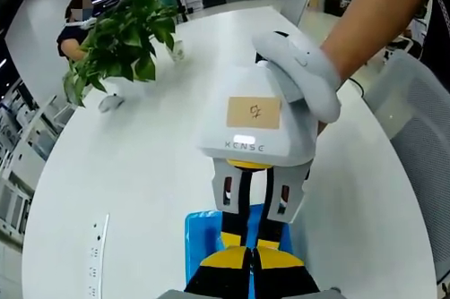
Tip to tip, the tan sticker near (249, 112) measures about 0.025 metres.
